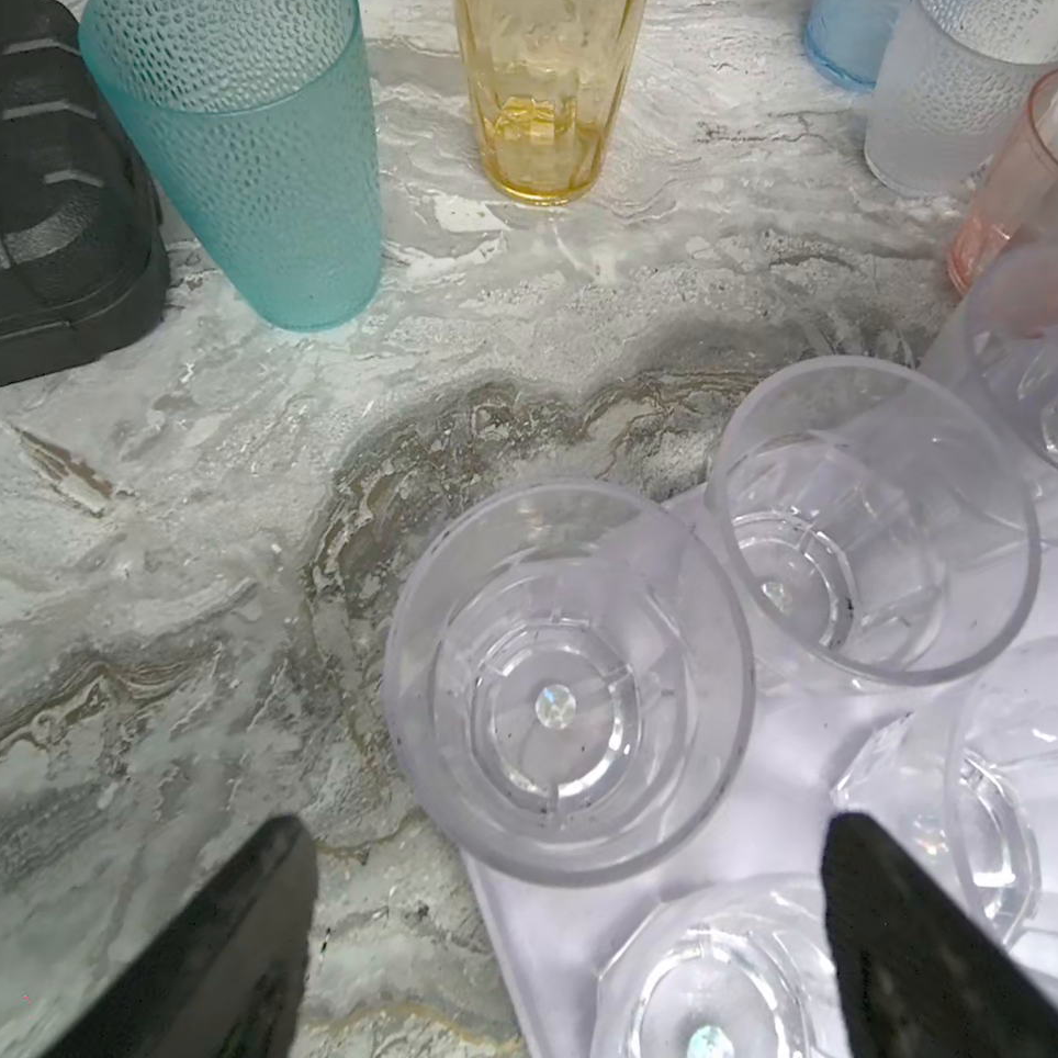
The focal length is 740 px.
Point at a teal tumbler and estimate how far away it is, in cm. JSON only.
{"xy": [221, 32], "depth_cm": 24.8}
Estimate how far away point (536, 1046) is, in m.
0.202
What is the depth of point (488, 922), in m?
0.213
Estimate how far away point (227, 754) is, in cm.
23.6
